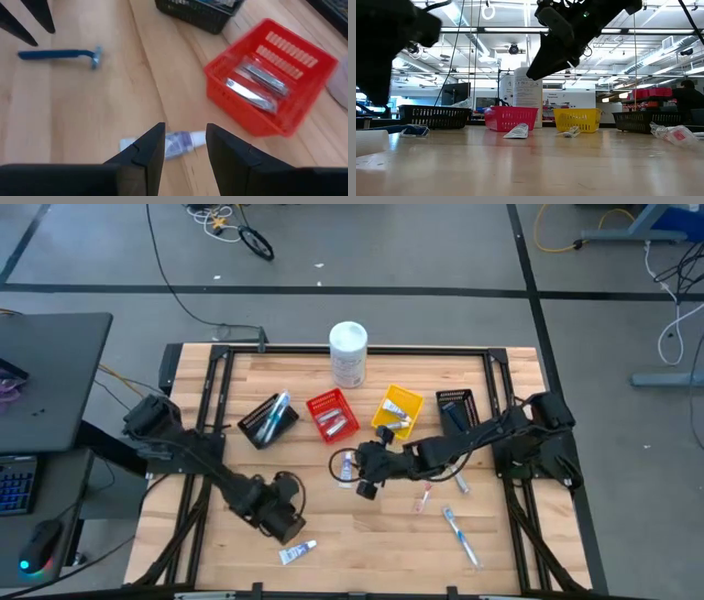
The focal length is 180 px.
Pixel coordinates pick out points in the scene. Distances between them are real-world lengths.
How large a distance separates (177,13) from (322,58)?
0.751ft

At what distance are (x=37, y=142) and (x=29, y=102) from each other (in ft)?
0.19

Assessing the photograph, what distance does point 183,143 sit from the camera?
0.640ft

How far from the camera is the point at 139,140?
0.08m

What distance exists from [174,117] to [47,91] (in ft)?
0.56

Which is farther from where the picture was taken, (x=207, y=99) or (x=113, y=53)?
(x=113, y=53)

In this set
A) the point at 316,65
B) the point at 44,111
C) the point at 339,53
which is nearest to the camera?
the point at 44,111

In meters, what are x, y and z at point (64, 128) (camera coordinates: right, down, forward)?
(-0.128, 0.036, 0.208)

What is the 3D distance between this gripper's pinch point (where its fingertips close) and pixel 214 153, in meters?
0.02

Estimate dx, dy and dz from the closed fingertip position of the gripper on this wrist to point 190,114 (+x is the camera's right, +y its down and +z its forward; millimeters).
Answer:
(14, 2, 123)

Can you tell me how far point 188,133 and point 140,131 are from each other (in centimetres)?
5.9

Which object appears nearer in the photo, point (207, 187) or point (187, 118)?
point (207, 187)

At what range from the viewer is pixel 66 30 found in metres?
0.28

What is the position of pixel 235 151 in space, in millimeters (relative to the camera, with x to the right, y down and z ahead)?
(25, 21, 69)

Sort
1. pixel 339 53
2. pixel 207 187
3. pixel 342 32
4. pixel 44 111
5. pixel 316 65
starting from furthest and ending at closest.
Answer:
1. pixel 342 32
2. pixel 339 53
3. pixel 316 65
4. pixel 44 111
5. pixel 207 187

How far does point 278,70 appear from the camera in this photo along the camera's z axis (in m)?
0.28

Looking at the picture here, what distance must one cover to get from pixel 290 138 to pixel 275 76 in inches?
3.62

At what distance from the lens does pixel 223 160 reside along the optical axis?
0.261 ft

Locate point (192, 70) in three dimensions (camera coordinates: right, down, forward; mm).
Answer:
(30, -42, 267)

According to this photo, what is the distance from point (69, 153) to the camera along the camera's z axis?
196 millimetres

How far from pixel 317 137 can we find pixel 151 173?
10.32 inches

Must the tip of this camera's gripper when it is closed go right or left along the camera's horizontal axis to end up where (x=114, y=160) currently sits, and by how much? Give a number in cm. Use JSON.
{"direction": "left", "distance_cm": 3.0}

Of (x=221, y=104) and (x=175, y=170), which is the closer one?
(x=175, y=170)

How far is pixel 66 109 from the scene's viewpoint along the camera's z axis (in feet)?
0.72

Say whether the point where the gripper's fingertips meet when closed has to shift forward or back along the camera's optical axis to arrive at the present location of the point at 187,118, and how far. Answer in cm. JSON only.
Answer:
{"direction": "forward", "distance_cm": 12.0}

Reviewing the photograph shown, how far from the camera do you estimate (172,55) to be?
279 mm

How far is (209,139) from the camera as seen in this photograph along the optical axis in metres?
0.10
